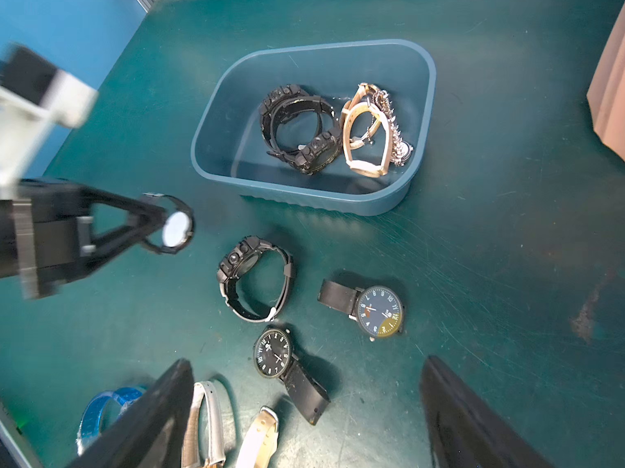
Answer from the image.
> How much does the wrist need to advance for the fingertips to be even with the storage box @ (317, 196)?
1. 30.9 centimetres
2. 16.7 centimetres
2. 16.7 centimetres
> Exercise: find the lateral displacement from the fingertips to the storage box @ (317, 196).
1.5 centimetres right.
